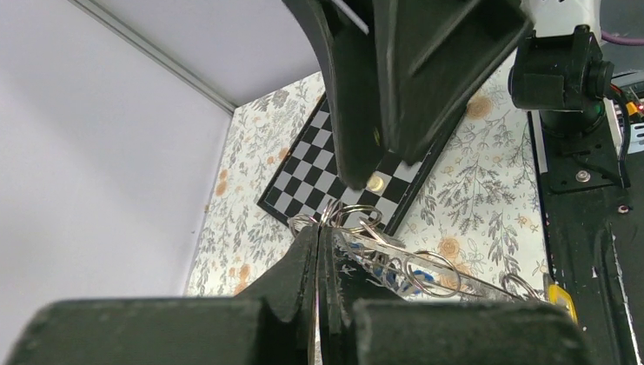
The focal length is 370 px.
Q1. What's the depth to the surface at (202, 166), in cm? Roughly is fine.
A1. around 96 cm

Q2. What distance separates the surface at (189, 134) from the camera, in cm? Roughly is fine.
A2. around 95 cm

Q3. Let me know the depth of the surface at (629, 26). (Unit: cm) Roughly is fine.
A3. around 48 cm

Q4. Taking depth into account, what's the distance between the surface at (414, 55) and the surface at (304, 202), in cm? Roughly is fine.
A4. around 56 cm

Q5. Determine whether the surface at (443, 163) or the surface at (304, 202) is closer to the camera.
A5. the surface at (443, 163)

Q6. Find the depth of the surface at (101, 162). (Unit: cm) Roughly is fine.
A6. around 77 cm

Q7. how far away is the surface at (629, 26) from the surface at (189, 134)
(Unit: cm) Roughly is fine.
A7. around 88 cm

Q8. distance camera the surface at (414, 55)
(Unit: cm) Roughly is fine.
A8. around 14 cm

